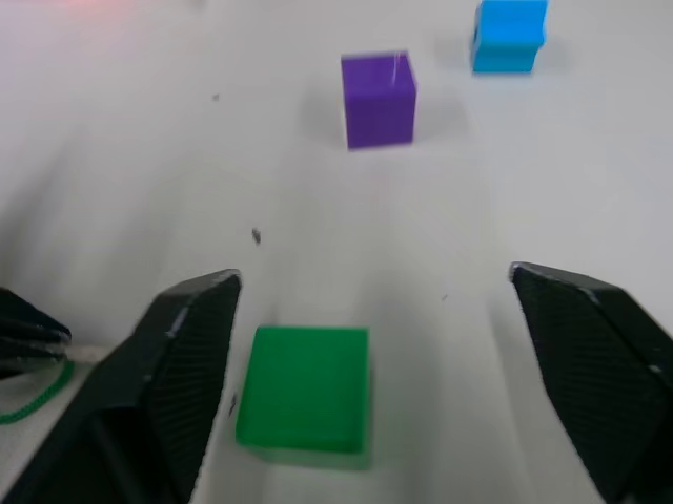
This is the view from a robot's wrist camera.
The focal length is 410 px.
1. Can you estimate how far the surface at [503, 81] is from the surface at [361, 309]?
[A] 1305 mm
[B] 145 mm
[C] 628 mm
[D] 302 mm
B
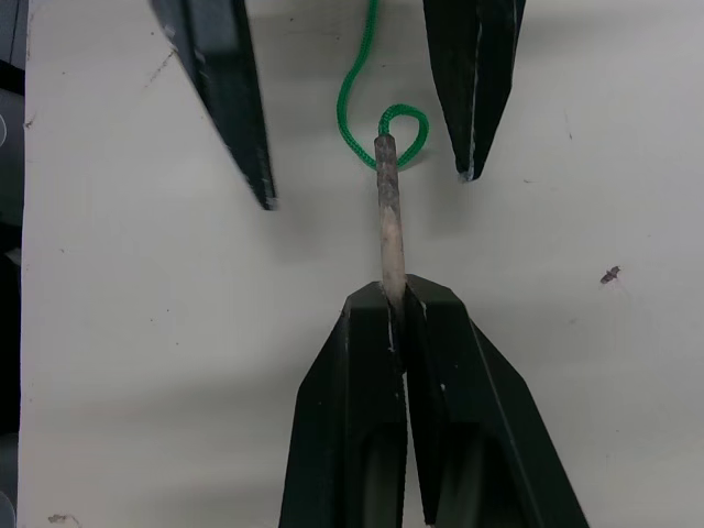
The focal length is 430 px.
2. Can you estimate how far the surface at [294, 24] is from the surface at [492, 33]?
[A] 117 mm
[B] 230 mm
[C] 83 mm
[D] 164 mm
C
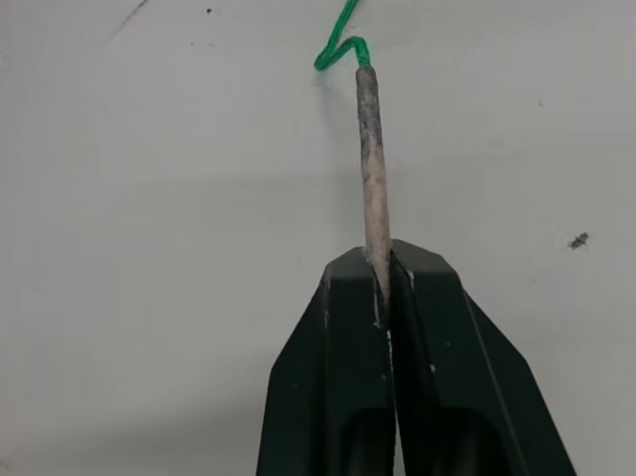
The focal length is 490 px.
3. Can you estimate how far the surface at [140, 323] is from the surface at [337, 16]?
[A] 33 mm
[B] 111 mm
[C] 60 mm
B
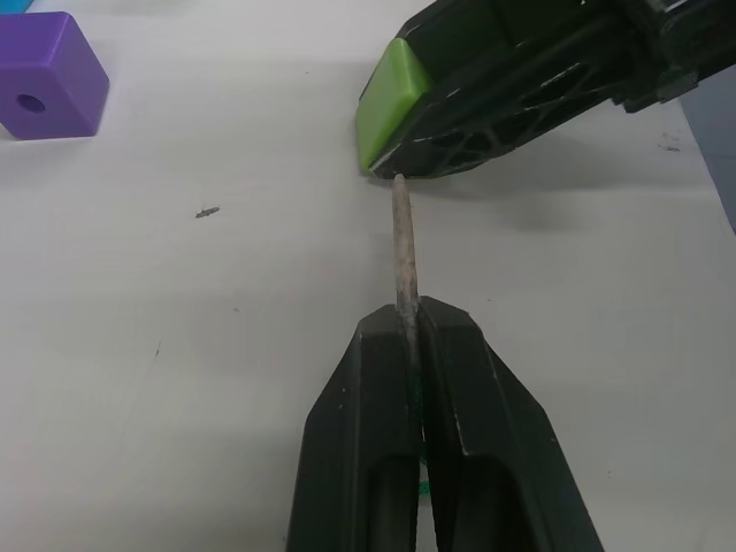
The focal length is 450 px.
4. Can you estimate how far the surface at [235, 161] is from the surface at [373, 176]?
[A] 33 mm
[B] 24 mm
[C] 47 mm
C
